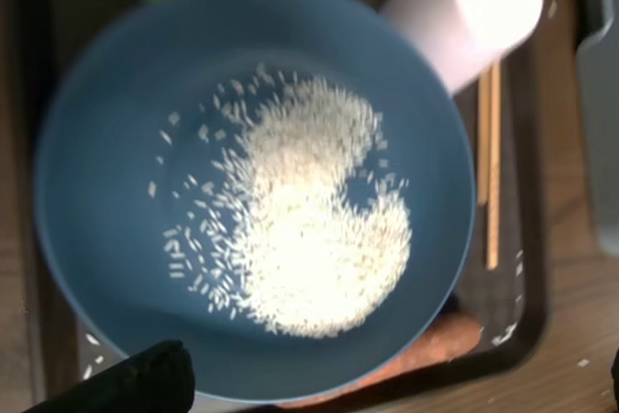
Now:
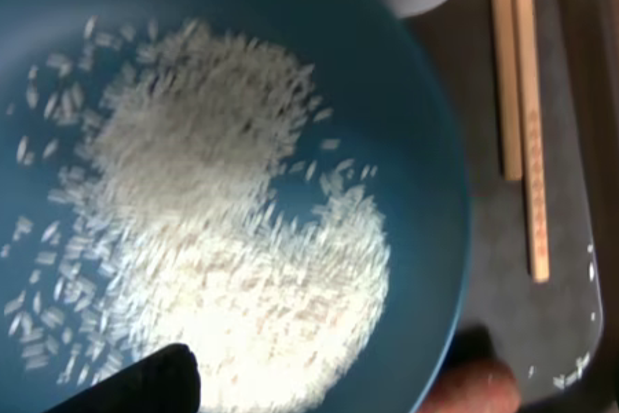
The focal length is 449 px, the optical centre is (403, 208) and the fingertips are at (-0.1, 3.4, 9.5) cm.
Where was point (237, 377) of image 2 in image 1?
[311, 301]
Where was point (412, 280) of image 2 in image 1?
[428, 248]
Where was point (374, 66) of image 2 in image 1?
[423, 121]
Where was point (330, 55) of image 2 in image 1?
[395, 109]
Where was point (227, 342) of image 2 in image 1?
[308, 275]
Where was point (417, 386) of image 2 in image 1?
[424, 318]
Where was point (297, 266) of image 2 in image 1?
[356, 234]
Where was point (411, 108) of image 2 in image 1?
[441, 147]
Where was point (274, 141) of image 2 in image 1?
[352, 155]
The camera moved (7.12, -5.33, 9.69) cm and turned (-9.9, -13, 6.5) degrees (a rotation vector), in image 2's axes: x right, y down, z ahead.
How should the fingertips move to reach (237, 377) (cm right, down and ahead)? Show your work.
In image 1: (311, 301)
Lens distortion: small
With the camera's turn undone = (311, 301) rotated by (9.9, 13, -6.5) degrees = (421, 225)
Disparity in x = 421 − 237 = 184 px
Pixels from centre = 421 − 403 = 18 px
Depth = (focal length × move right − pixels from centre × move ahead) ÷ disparity = (449 × 7.12 − 18 × 9.69) ÷ 184 = (3196.88 − 174.42) ÷ 184 = 3022.46 ÷ 184 = 16.4 cm
Right of the camera = (x − centre x) × depth ÷ focal length = (237 − 403) × 16.4 ÷ 449 = -6.1 cm
Down from the camera = (y − centre y) × depth ÷ focal length = (377 − 208) × 16.4 ÷ 449 = 6.2 cm
Offset = (right, down, depth) − fingertips = (-6.1, 6.2, 16.4) − (-0.1, 3.4, 9.5) = (-6.0, 2.8, 6.9) cm
Between the fingers? no
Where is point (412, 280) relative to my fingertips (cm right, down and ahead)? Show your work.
In image 1: (428, 248)
Lens distortion: small
With the camera's turn undone = (428, 248) rotated by (9.9, 13, -6.5) degrees = (533, 161)
Disparity in x = 533 − 412 = 121 px
Pixels from centre = 533 − 403 = 130 px
Depth = (focal length × move right − pixels from centre × move ahead) ÷ disparity = (449 × 7.12 − 130 × 9.69) ÷ 121 = (3196.88 − 1259.7) ÷ 121 = 1937.18 ÷ 121 = 16.0 cm
Right of the camera = (x − centre x) × depth ÷ focal length = (412 − 403) × 16.0 ÷ 449 = 0.3 cm
Down from the camera = (y − centre y) × depth ÷ focal length = (280 − 208) × 16.0 ÷ 449 = 2.6 cm
Offset = (right, down, depth) − fingertips = (0.3, 2.6, 16.0) − (-0.1, 3.4, 9.5) = (0.4, -0.8, 6.5) cm
Between the fingers? no
